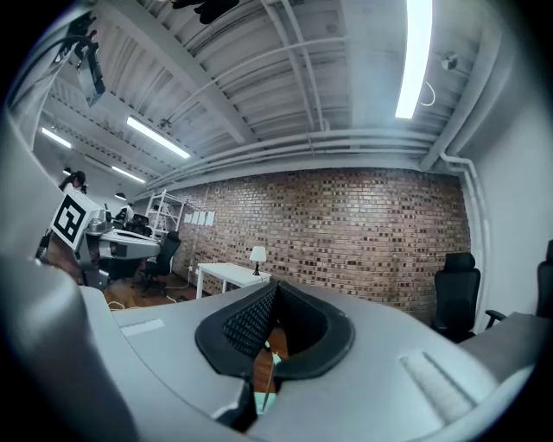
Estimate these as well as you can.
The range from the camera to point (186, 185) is 3.38 m.
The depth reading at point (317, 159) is 1.94 m.
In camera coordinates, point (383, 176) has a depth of 1.49 m.
